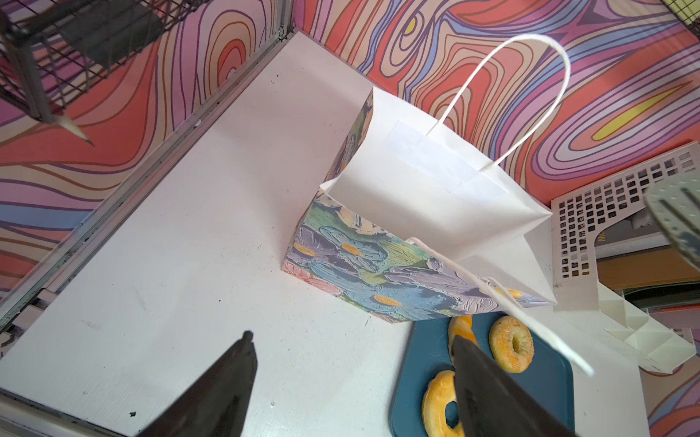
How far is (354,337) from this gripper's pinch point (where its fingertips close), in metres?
0.32

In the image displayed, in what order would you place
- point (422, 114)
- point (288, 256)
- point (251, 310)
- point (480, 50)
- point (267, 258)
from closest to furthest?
1. point (422, 114)
2. point (288, 256)
3. point (251, 310)
4. point (267, 258)
5. point (480, 50)

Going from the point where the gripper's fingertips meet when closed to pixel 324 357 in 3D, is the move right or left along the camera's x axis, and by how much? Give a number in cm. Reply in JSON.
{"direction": "left", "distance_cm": 4.0}

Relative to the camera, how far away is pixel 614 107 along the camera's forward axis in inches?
19.85

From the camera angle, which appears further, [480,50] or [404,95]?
[404,95]

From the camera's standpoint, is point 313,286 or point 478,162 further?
point 313,286

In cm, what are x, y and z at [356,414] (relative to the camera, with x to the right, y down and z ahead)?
(0.8, 26.9, 35.5)

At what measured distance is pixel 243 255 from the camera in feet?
1.23

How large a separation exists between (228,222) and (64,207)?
0.642 ft

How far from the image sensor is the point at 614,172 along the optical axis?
1.955 feet

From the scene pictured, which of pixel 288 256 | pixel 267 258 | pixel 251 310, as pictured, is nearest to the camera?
pixel 288 256

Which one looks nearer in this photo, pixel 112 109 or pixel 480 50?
pixel 112 109

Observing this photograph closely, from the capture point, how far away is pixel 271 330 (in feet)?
1.16

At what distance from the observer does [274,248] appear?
1.289 ft

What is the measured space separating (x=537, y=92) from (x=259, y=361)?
2.344ft

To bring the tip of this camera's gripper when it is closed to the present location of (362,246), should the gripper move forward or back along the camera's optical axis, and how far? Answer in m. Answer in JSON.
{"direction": "forward", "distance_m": 0.110}

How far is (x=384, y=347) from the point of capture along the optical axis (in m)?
0.40

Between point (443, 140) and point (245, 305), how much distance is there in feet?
1.07

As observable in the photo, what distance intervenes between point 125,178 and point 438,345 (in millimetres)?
581

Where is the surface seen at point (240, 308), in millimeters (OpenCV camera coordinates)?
(-158, 124, 349)

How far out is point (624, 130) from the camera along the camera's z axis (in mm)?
526

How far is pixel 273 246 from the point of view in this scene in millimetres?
393

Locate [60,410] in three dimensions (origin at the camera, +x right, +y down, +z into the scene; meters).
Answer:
(-0.310, 0.195, 0.261)

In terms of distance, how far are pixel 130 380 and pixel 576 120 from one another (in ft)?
2.92

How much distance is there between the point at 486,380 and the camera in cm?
7.2

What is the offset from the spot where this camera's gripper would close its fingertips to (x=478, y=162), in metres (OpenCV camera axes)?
(0.120, -0.097, 0.136)
